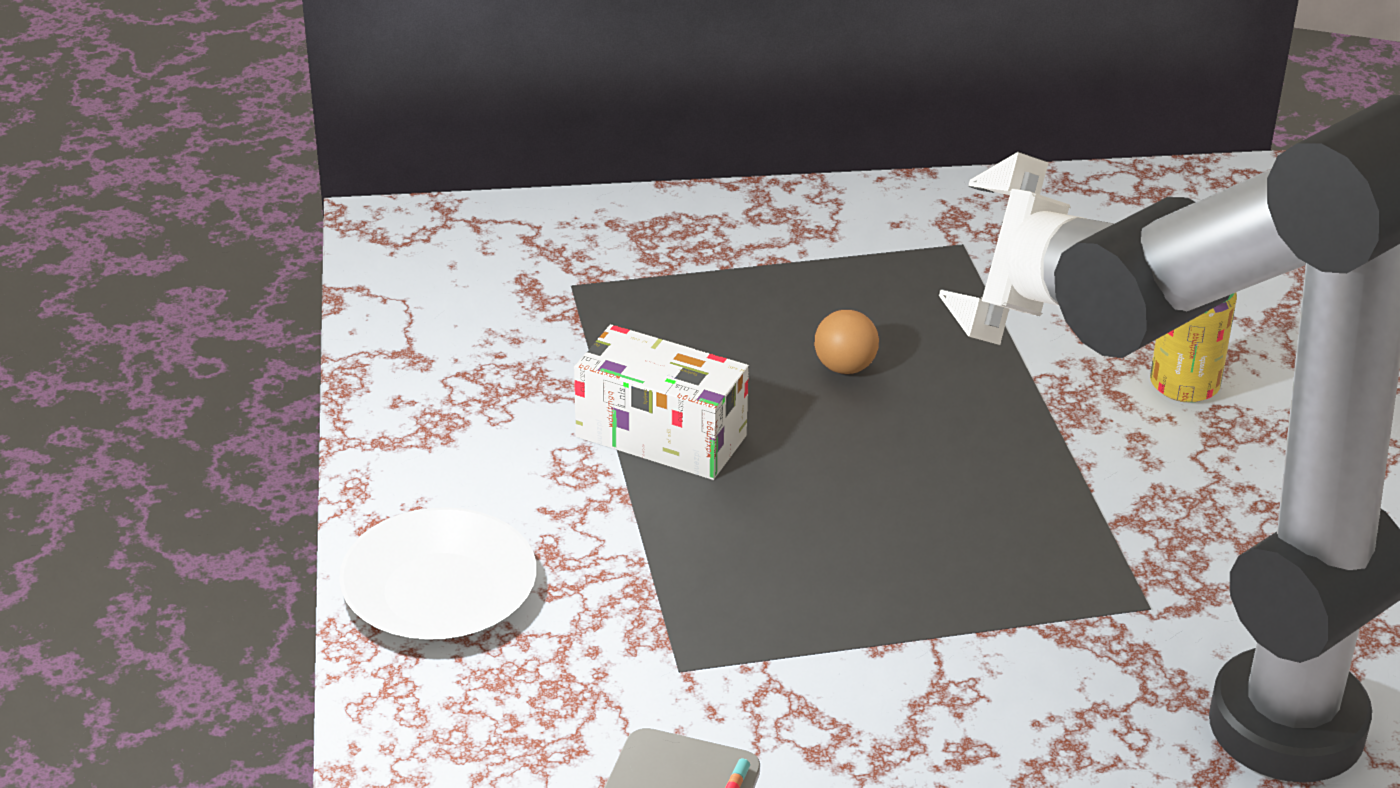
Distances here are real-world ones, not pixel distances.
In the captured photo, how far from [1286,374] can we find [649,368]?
582 millimetres

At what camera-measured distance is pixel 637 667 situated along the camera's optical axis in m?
1.835

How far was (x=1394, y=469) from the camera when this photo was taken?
6.682 feet

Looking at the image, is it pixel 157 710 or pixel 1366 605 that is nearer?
pixel 1366 605

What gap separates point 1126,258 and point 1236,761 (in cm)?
39.4

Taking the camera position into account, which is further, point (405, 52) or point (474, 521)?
point (405, 52)

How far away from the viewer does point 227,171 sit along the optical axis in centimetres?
381.7

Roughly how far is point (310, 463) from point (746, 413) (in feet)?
4.363

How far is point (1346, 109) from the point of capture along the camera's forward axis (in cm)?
401.7

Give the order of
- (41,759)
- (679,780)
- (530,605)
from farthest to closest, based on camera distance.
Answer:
1. (41,759)
2. (530,605)
3. (679,780)

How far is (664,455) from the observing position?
2.019 m

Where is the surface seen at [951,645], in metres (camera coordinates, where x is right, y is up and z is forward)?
(0.195, -0.195, 1.859)

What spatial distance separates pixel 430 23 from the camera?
237.9 centimetres

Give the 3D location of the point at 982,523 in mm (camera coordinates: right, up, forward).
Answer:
(232, -106, 1972)

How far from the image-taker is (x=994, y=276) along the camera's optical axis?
70.85 inches

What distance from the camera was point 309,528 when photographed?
313.7 cm

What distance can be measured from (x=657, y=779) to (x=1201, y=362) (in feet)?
2.537
